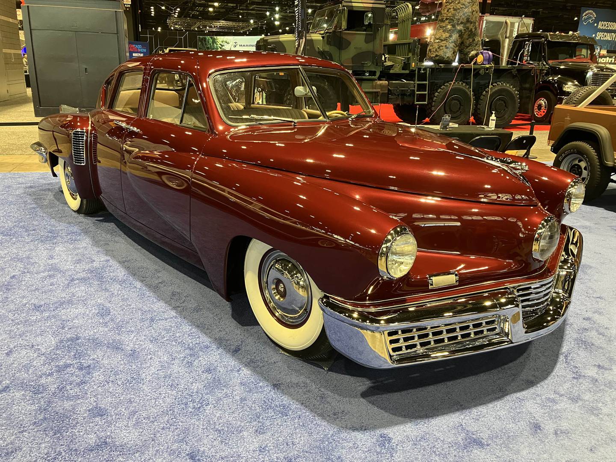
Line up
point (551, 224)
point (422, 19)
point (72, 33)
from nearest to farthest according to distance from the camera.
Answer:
1. point (551, 224)
2. point (72, 33)
3. point (422, 19)

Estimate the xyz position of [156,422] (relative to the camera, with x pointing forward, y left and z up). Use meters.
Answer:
(1.88, 0.60, -0.76)

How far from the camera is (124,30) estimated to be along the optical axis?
10828mm

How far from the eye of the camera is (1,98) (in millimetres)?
15250

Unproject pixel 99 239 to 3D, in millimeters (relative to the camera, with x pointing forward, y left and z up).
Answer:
(3818, 1688, -68)

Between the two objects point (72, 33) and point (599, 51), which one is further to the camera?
point (599, 51)

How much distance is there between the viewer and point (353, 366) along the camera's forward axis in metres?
2.26

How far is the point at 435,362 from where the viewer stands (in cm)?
229

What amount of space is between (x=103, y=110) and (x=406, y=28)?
950cm

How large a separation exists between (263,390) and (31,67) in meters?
11.2

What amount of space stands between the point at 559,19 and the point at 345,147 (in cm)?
3731

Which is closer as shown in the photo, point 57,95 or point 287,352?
point 287,352

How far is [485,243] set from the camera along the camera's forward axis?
7.00ft

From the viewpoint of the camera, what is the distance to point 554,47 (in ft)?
39.3

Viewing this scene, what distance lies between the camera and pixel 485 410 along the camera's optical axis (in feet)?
6.52

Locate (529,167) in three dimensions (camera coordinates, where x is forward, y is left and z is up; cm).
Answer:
(271, -128, 37)

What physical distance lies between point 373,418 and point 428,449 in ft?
0.83

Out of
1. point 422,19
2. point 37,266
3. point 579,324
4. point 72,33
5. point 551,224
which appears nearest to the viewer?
point 551,224

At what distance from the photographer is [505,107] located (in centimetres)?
1085

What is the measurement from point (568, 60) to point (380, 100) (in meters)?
5.60

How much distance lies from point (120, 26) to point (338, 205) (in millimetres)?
10766

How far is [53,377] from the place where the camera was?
2133 mm

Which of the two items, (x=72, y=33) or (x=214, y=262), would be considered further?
(x=72, y=33)
